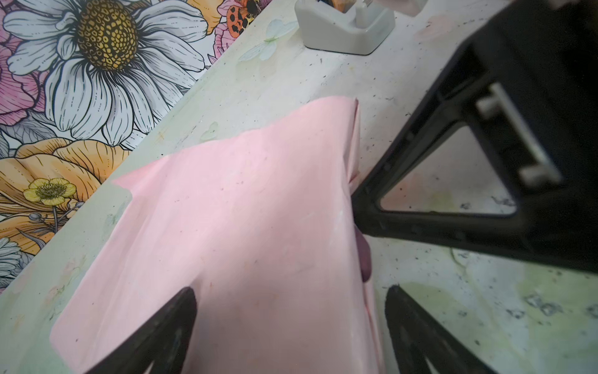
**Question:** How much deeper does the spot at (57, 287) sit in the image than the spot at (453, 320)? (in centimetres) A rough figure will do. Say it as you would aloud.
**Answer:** twenty centimetres

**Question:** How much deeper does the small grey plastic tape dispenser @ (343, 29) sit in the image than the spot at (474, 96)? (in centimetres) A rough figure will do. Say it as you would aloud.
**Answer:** eighteen centimetres

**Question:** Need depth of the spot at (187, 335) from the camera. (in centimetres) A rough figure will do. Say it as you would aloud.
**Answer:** nine centimetres

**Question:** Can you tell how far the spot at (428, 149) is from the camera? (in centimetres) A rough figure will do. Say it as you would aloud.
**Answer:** nine centimetres

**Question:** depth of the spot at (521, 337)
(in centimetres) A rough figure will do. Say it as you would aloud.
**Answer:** ten centimetres

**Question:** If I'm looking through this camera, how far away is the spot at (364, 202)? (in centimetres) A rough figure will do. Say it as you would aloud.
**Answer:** ten centimetres

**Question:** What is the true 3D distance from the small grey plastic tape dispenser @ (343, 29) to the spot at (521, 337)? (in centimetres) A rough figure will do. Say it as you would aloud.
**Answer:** twenty-seven centimetres

